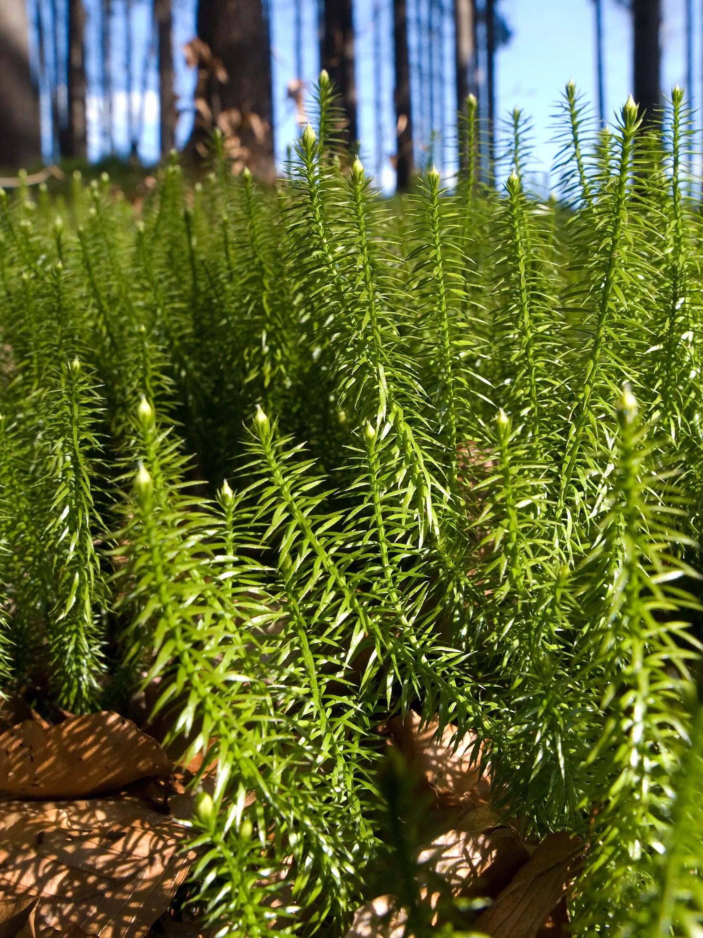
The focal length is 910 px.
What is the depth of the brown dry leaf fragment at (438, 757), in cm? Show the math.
Edges: (412, 710), (483, 801)
Actual size ≈ 2.3 cm
Apparent size = sqrt((483 - 412)^2 + (801 - 710)^2) = 115 px
Depth = focal length * actual size / apparent size = 910 * 2.3 / 115 = 18.2 cm
